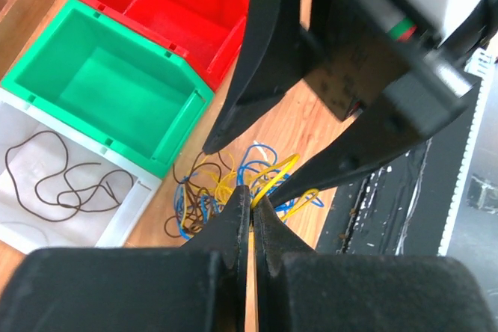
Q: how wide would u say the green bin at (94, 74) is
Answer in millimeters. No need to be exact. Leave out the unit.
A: 119
